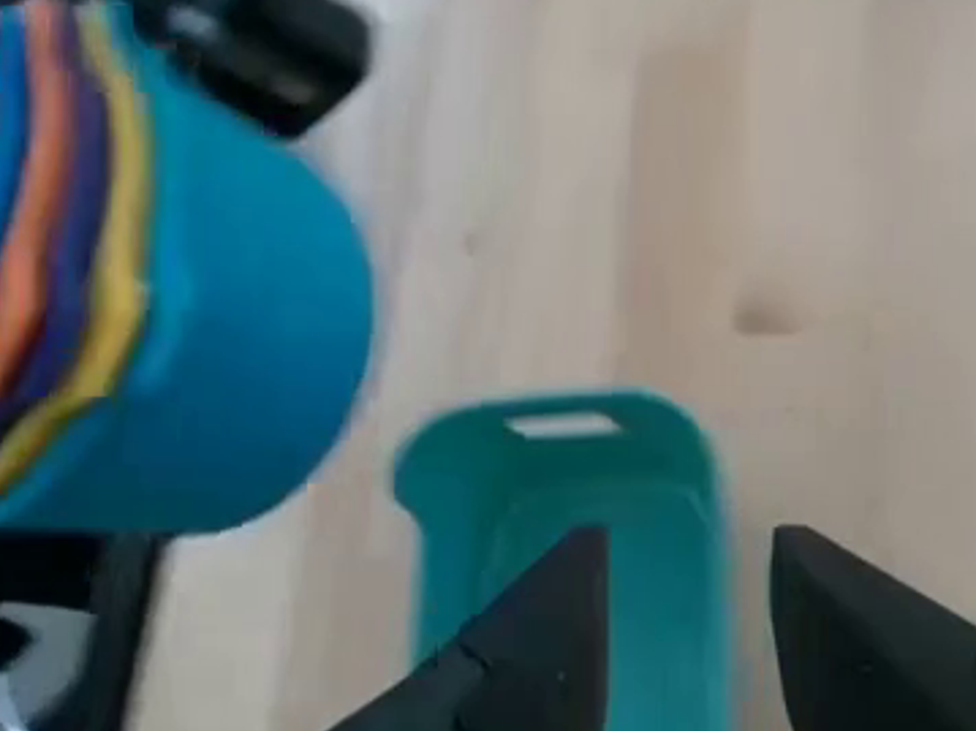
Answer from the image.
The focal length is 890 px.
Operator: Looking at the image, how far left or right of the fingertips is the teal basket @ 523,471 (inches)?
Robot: left by 1.5 inches
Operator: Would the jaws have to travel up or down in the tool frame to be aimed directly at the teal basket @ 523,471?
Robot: down
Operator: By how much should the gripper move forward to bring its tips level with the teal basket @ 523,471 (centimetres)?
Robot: ~17.9 centimetres
